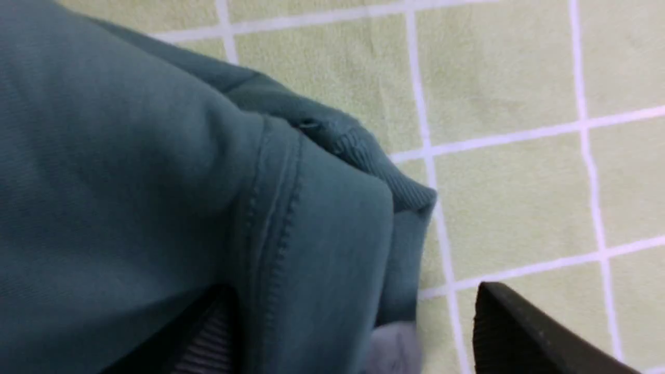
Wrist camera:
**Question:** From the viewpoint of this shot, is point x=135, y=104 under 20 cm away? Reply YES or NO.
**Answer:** YES.

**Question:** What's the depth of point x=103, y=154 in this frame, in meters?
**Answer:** 0.104 m.

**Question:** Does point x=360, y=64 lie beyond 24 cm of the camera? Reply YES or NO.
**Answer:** NO.

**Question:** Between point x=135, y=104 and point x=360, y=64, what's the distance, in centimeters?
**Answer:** 10.0 cm.

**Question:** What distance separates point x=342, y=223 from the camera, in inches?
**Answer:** 4.5 in.

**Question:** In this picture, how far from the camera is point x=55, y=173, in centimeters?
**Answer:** 10.2 cm.

